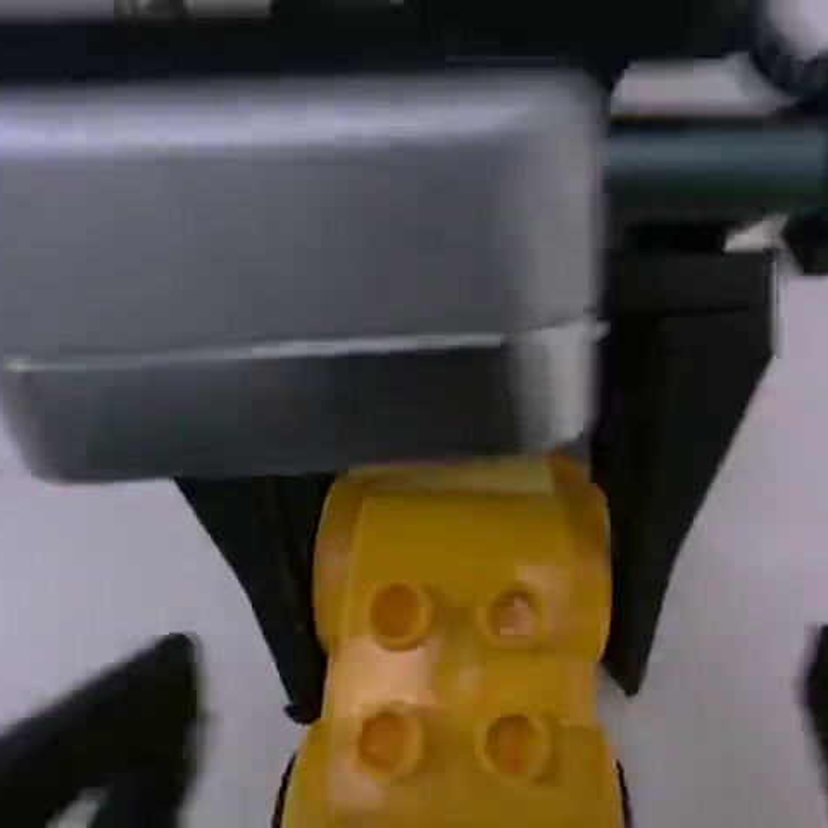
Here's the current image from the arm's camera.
The remaining forward travel before the fingers are even with the yellow model at <463, 578> is 0.6 in.
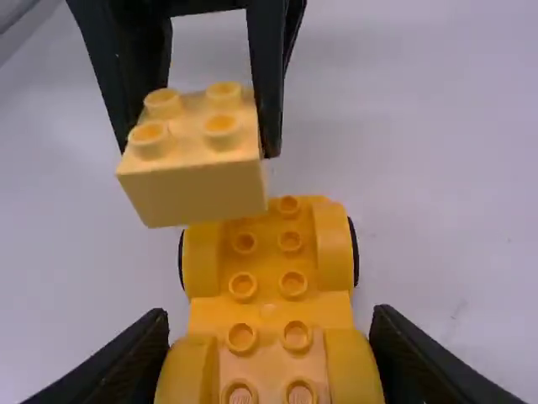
The remaining forward travel before the fingers are even with the black wheel at <180, 256> is 0.9 in.
